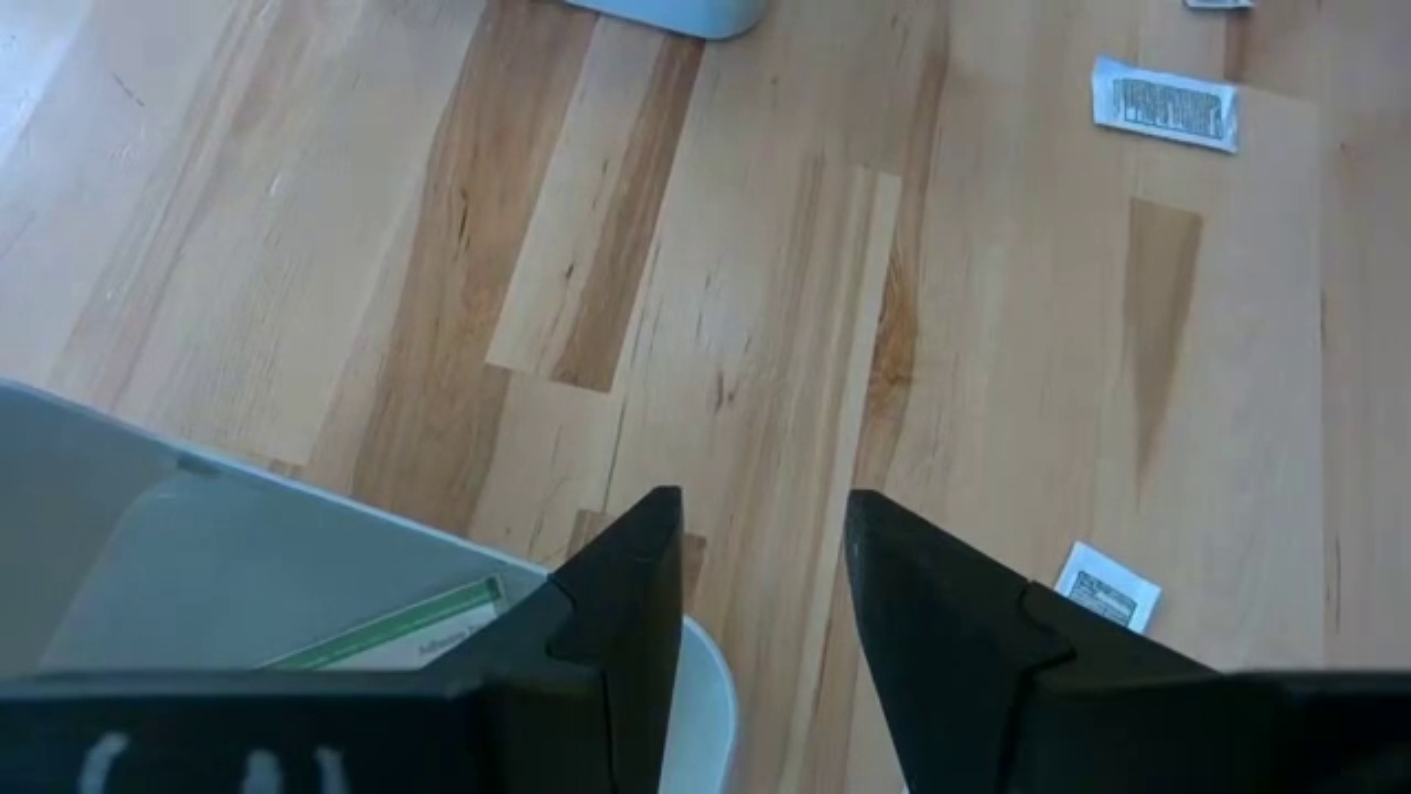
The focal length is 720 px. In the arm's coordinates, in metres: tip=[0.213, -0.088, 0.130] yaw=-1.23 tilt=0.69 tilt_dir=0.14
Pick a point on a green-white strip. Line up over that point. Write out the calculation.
Green-white strip: pixel (477, 594)
Going straight down, the gripper lands at: (680, 592)
Gap right in the image ~ -0.064 m
Gap up in the image ~ -0.001 m
Image right, in the arm's axes = (cos(yaw), sin(yaw)) = (cos(-1.23), sin(-1.23)) = (0.334, -0.942)
Image up, in the arm's axes = (-sin(yaw), cos(yaw)) = (0.942, 0.334)
Move = gap right * image right + gap up * image up = -0.064 * (0.334, -0.942) + (-0.001) * (0.942, 0.334) = (-0.022, 0.060) m
New position = tip + move = (0.213, -0.088) + (-0.022, 0.060) = (0.191, -0.028) m
Distance to move = sqrt((-0.022)**2 + 0.060**2) = 0.064 m
Lined up already (within 0.02 m)? 0.064 >= 0.02, so no
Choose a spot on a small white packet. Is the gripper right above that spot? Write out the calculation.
Small white packet: pixel (1154, 102)
Going straight down, the gripper lands at: (680, 592)
Gap right in the image ~ 0.198 m
Gap up in the image ~ 0.200 m
Image right, in the arm's axes = (cos(yaw), sin(yaw)) = (cos(-1.23), sin(-1.23)) = (0.334, -0.942)
Image up, in the arm's axes = (-sin(yaw), cos(yaw)) = (0.942, 0.334)
Move = gap right * image right + gap up * image up = 0.198 * (0.334, -0.942) + 0.200 * (0.942, 0.334) = (0.255, -0.120) m
New position = tip + move = (0.213, -0.088) + (0.255, -0.120) = (0.468, -0.208) m
Distance to move = sqrt(0.255**2 + (-0.120)**2) = 0.282 m
Lined up (within 0.02 m)? 0.282 >= 0.02, so no
